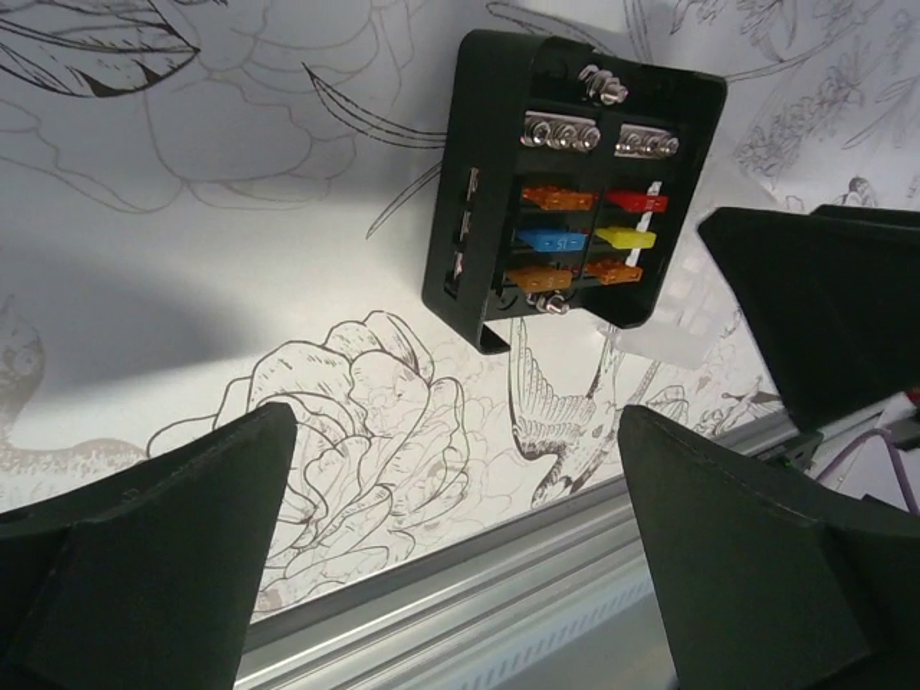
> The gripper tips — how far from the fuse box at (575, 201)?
76 mm.
